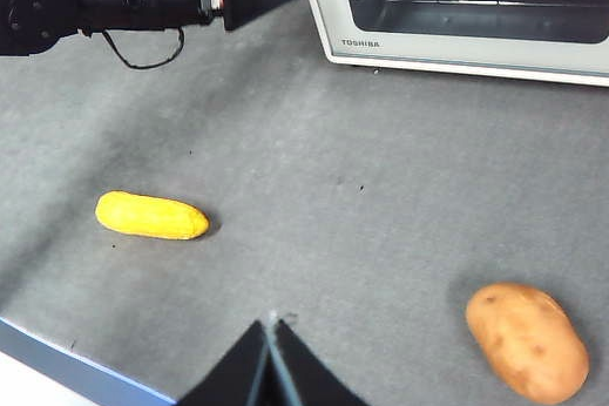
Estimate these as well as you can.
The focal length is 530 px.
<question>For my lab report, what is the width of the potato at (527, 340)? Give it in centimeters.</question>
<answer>6.1 centimeters</answer>
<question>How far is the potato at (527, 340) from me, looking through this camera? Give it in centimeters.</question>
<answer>35.6 centimeters</answer>
